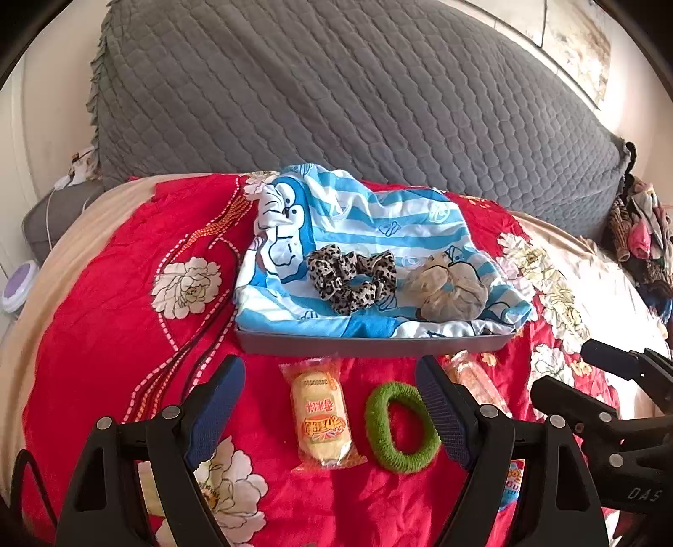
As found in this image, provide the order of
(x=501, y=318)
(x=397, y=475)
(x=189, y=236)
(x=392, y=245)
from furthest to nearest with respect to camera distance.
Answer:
1. (x=392, y=245)
2. (x=189, y=236)
3. (x=501, y=318)
4. (x=397, y=475)

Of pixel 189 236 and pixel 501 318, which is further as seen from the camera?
pixel 189 236

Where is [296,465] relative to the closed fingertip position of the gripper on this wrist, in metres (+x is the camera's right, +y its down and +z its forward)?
(-0.029, 0.105, 0.040)

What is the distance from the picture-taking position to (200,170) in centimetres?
50.8

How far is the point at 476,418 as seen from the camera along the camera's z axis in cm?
6.8

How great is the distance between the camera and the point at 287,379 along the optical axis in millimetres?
215

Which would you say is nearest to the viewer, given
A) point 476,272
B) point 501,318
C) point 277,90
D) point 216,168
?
point 501,318

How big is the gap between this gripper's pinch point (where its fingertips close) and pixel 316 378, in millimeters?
86

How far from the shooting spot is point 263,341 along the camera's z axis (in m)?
0.22

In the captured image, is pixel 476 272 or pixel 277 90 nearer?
pixel 476 272

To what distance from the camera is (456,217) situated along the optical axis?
358 millimetres

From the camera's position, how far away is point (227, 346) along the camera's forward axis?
0.23 metres

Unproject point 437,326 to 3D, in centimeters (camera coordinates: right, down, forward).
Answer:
(10.3, 3.7, 24.1)

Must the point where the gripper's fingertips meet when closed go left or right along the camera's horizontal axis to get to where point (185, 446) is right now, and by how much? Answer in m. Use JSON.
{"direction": "left", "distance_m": 0.043}

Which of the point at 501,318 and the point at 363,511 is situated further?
the point at 501,318

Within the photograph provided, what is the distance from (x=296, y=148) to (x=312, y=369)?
493 millimetres

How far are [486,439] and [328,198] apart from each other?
330 mm

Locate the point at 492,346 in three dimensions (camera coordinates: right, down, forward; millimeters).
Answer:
(184, 66, 255)

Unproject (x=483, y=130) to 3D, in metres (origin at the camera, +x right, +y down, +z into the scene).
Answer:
(0.398, -0.421, 0.512)

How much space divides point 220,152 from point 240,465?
58.8 centimetres

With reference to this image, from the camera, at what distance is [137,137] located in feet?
1.35

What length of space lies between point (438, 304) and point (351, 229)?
18.0cm

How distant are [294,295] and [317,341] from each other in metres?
0.09

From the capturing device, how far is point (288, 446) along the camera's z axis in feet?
0.59

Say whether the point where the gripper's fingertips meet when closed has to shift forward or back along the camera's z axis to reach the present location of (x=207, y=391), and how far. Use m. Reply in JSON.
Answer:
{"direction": "back", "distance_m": 0.048}

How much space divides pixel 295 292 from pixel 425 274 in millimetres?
145

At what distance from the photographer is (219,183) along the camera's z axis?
42.0 cm
